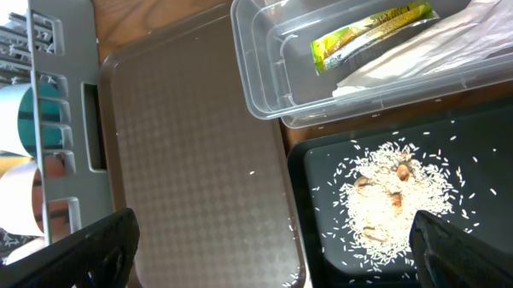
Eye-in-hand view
(1) Does the end effector have to travel left to line up with the black tray at (501, 125)? Write 1 for yes and 0 for no.
Solution: 0
(2) What's the forward offset of the black tray at (501, 125) from the fingertips along the tool axis, in inches? Answer in a sentence.
Solution: Projected onto the approach axis, the distance from the fingertips to the black tray at (501, 125) comes to 7.3 inches.
